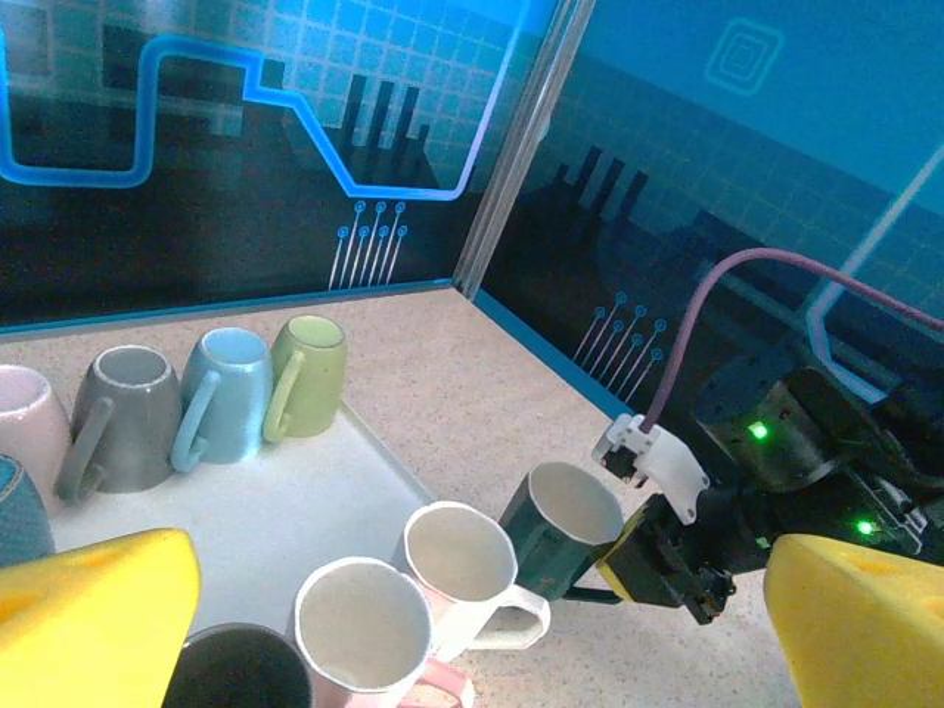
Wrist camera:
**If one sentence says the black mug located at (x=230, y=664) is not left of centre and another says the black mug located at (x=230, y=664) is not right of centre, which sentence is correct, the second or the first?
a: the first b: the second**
b

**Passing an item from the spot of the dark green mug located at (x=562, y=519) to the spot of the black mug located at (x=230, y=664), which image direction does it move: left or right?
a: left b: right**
a

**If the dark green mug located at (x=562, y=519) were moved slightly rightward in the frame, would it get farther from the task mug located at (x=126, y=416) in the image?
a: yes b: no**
a

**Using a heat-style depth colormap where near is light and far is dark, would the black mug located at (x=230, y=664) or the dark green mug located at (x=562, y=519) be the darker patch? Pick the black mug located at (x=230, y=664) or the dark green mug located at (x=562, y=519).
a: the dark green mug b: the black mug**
a

